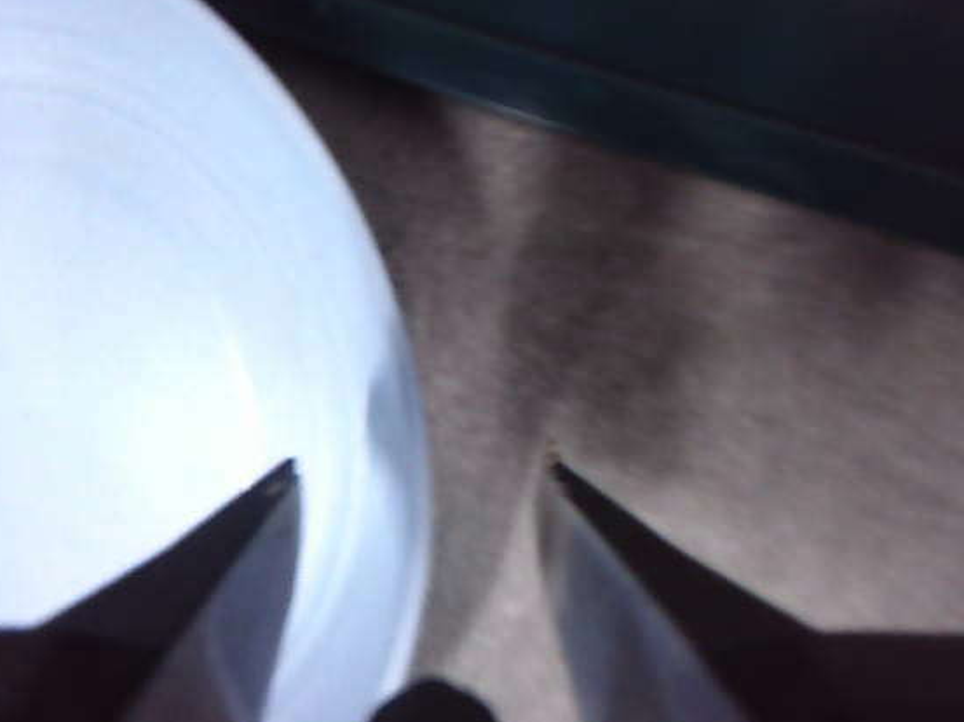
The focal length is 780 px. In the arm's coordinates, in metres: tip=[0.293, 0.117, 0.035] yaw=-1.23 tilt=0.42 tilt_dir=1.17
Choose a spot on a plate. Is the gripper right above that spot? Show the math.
Plate: pixel (60, 260)
Where the gripper would land: (467, 473)
Error right in the picture ~ -0.087 m
Error up in the picture ~ 0.038 m
Picture right, in the arm's axes = (cos(yaw), sin(yaw)) = (cos(-1.23), sin(-1.23)) = (0.334, -0.942)
Picture up, in the arm's axes = (-sin(yaw), cos(yaw)) = (0.942, 0.334)
Move = error right * picture right + error up * picture up = -0.087 * (0.334, -0.942) + 0.038 * (0.942, 0.334) = (0.007, 0.095) m
Target = tip + move = (0.293, 0.117) + (0.007, 0.095) = (0.300, 0.212) m
Length of the move = sqrt(0.007**2 + 0.095**2) = 0.095 m
Lined up (within 0.02 m)? 0.095 >= 0.02, so no
